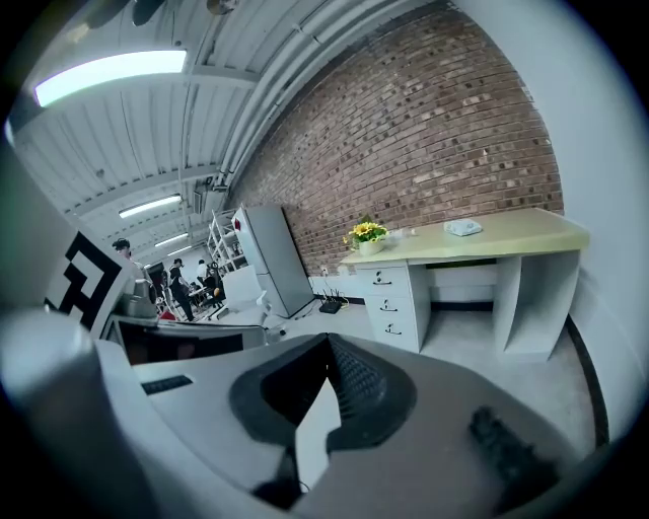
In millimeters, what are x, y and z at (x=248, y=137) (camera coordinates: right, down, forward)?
(-1077, -1680, 1628)

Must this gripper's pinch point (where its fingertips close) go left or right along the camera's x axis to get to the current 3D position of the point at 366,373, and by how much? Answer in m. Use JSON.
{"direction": "right", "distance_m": 0.026}

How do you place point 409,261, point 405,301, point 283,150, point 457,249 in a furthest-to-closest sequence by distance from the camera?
point 283,150, point 405,301, point 409,261, point 457,249

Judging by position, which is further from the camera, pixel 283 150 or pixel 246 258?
pixel 246 258

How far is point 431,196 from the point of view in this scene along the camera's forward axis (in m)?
0.933

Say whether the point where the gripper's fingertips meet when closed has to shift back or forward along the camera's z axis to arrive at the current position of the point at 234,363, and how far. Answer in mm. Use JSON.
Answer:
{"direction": "back", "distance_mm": 47}

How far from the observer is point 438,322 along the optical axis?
1003mm

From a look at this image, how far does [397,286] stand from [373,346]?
0.796 meters

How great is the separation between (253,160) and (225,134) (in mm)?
638

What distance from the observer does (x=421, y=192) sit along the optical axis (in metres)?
0.968

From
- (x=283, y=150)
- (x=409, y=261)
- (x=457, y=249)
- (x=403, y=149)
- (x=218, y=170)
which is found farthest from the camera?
(x=218, y=170)

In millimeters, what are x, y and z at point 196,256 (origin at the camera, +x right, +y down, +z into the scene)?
(-4342, -100, 4155)

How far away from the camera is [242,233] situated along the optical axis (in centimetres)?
180.2

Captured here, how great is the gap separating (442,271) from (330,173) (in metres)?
1.311

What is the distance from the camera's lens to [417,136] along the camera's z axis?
0.815m

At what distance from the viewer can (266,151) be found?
6.120ft

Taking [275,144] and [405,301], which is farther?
[275,144]

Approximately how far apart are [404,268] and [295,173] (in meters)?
1.632

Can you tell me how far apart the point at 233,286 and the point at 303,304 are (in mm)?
972

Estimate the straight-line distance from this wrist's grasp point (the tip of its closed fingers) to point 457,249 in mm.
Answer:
629

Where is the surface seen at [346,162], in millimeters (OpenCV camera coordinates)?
(168, -883, 1248)

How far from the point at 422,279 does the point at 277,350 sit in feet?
3.561

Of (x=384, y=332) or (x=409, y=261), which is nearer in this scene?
(x=409, y=261)

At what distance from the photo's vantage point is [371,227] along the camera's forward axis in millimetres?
748

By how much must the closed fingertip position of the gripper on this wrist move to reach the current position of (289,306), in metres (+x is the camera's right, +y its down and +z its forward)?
(-0.499, 0.567, 1.847)

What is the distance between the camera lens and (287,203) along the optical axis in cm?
197.1

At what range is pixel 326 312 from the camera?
1800 millimetres
